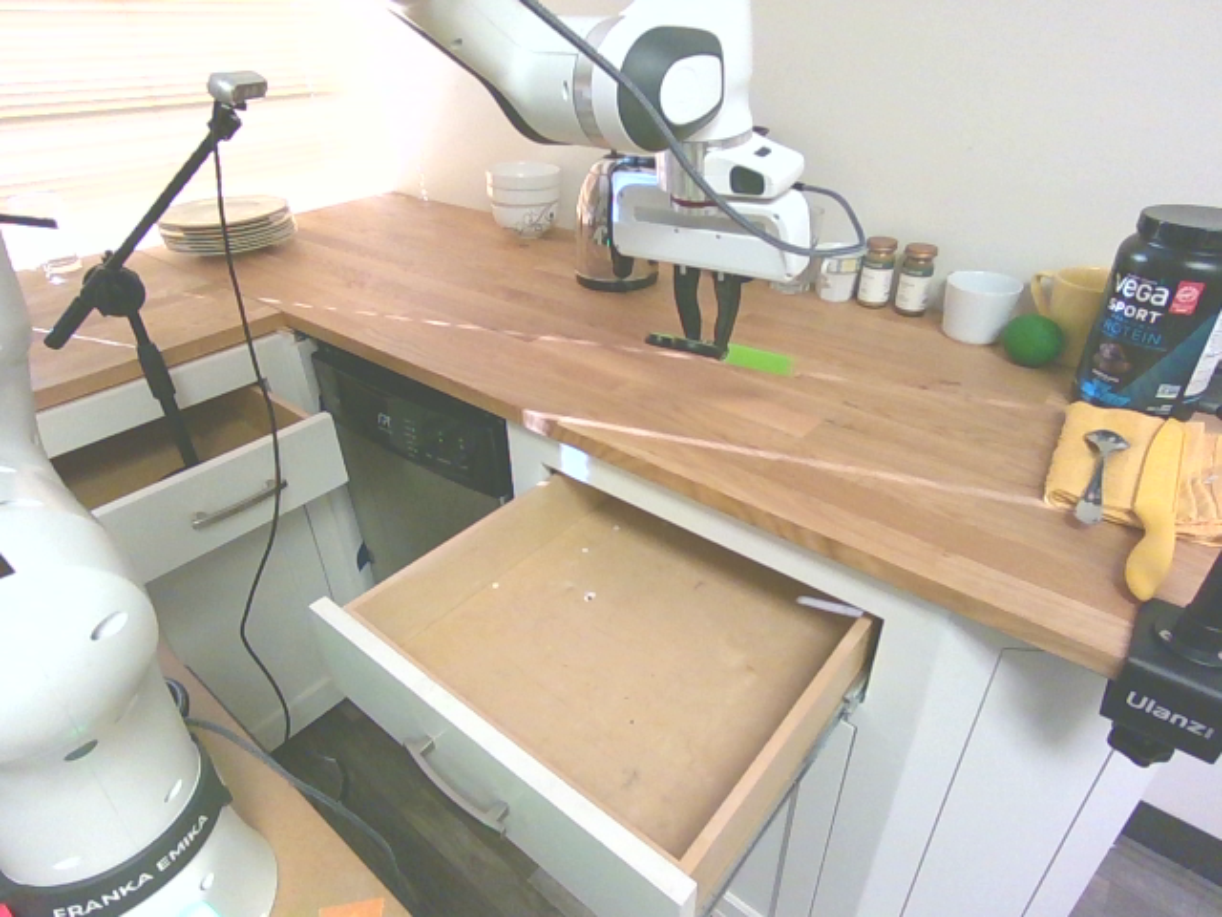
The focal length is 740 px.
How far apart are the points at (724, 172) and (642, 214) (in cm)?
11.5
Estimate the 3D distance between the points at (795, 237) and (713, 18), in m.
0.184
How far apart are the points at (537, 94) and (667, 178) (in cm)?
13.6
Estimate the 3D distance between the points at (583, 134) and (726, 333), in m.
0.255
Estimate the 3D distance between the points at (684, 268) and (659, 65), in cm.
23.2
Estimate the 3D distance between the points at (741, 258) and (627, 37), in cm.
22.6
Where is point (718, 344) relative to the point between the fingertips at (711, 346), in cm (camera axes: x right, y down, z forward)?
0.5, 0.1, -2.0
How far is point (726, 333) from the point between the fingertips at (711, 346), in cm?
3.1
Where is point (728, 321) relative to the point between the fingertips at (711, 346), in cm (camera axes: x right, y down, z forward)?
1.2, -2.0, -3.6
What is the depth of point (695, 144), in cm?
62.8
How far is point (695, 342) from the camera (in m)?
0.783
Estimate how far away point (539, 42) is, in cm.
58.2
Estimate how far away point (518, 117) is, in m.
0.621
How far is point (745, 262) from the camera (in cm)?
68.9
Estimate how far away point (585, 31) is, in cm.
55.7
